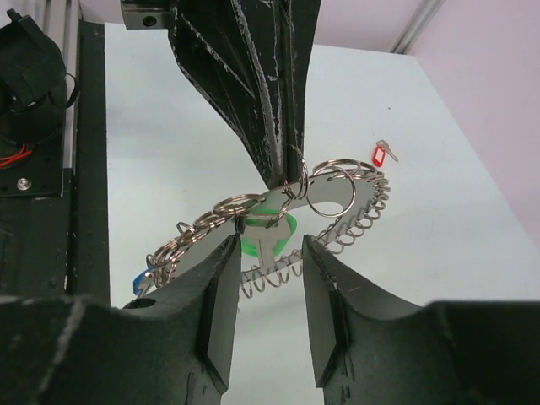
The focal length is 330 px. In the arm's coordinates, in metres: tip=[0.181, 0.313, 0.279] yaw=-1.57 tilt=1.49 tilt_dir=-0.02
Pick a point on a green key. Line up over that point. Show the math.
Green key: at (282, 225)
Spot straight below the gripper: (265, 250)
Offset right in the image ≈ 0.004 m
Offset up in the image ≈ 0.006 m
Image right, in the arm's axes = (cos(yaw), sin(yaw)) = (cos(-1.57), sin(-1.57)) = (0.001, -1.000)
Image up, in the arm's axes = (-sin(yaw), cos(yaw)) = (1.000, 0.001)
Move = offset right × image right + offset up × image up = 0.004 × (0.001, -1.000) + 0.006 × (1.000, 0.001) = (0.006, -0.004) m
Target = tip + move = (0.181, 0.313) + (0.006, -0.004) = (0.187, 0.309) m
Length of the move = √(0.006² + (-0.004)²) = 0.007 m
Lined up already (within 0.02 m)? 0.007 < 0.02, so yes
